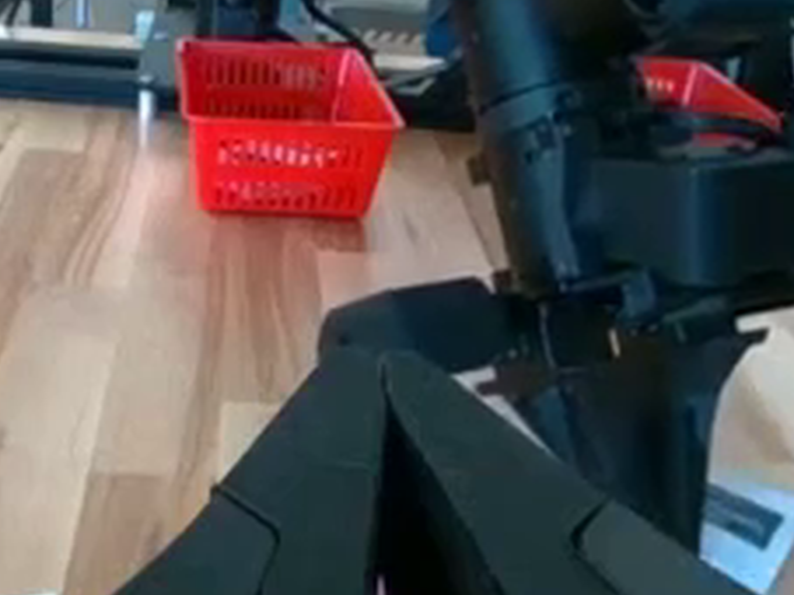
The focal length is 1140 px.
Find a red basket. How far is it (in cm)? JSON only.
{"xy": [306, 169], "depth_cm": 60.3}
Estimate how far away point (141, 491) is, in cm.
38.6
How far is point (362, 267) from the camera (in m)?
0.57
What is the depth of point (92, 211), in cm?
60.2
